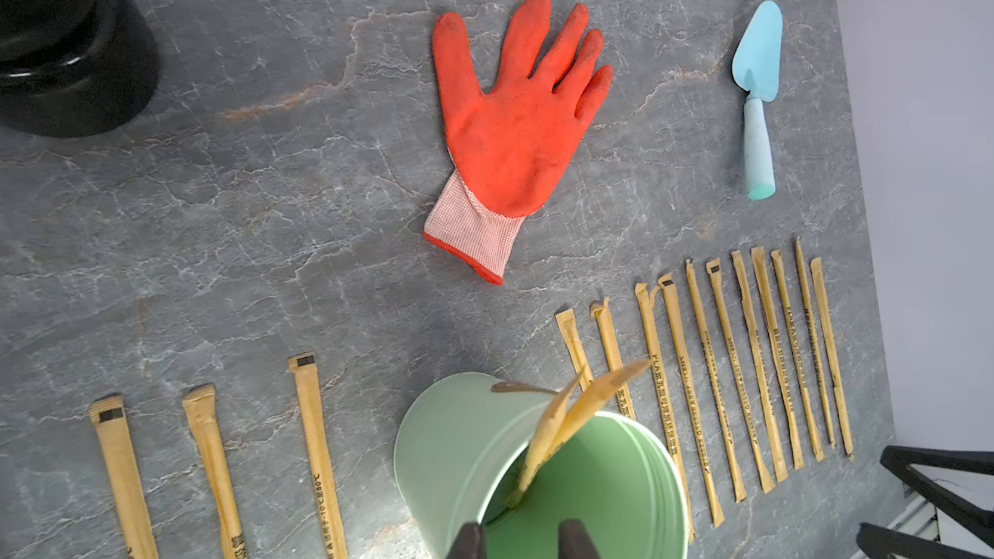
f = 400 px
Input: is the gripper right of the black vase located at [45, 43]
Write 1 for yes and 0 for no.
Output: 1
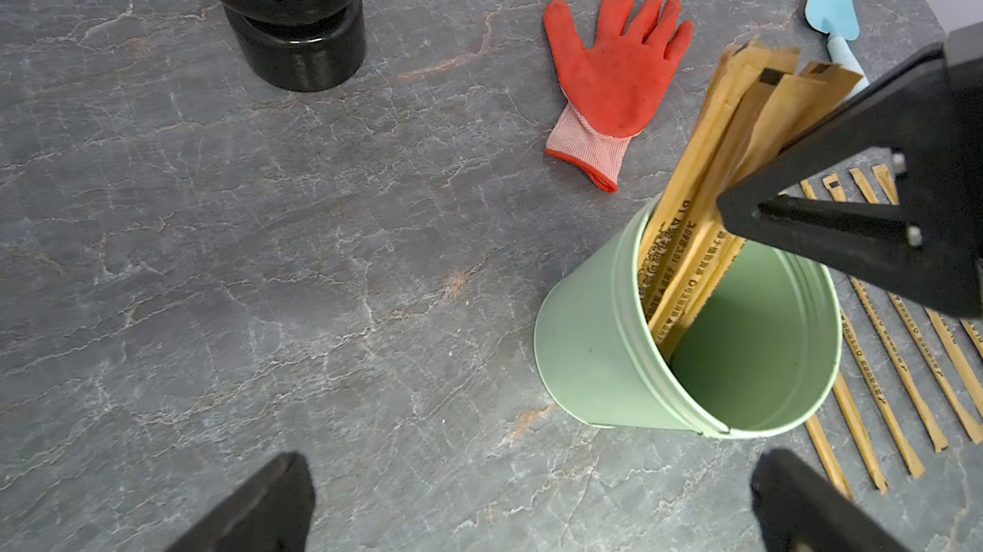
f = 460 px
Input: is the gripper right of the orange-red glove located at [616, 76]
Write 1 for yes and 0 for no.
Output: 0
